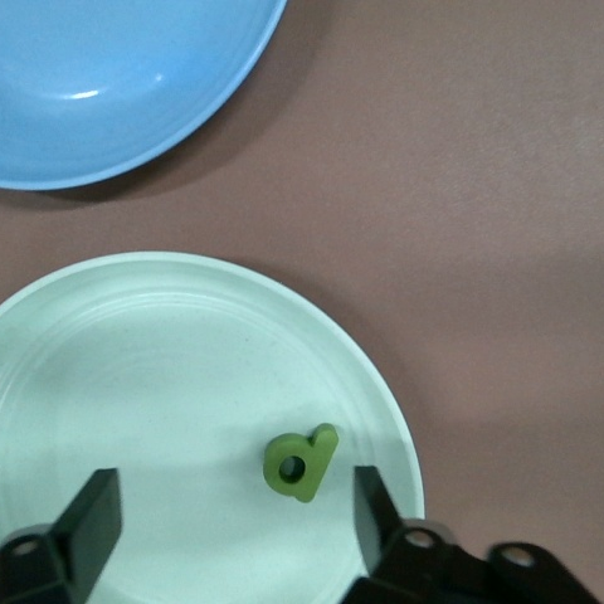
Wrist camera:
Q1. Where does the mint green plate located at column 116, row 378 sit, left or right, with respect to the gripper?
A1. left

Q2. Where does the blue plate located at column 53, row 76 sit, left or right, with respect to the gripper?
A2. left

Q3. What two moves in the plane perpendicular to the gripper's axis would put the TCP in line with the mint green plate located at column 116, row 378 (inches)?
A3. left by 2.1 in, then up by 0.9 in

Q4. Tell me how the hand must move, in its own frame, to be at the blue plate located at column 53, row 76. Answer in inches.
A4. left by 3.0 in, then up by 5.8 in, then forward by 2.0 in

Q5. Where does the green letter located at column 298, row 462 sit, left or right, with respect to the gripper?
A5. right

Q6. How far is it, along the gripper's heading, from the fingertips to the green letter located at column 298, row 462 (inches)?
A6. 1.4 in

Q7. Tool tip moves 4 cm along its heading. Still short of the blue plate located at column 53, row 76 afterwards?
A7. yes

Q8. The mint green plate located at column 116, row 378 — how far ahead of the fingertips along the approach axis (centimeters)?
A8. 4.8 cm

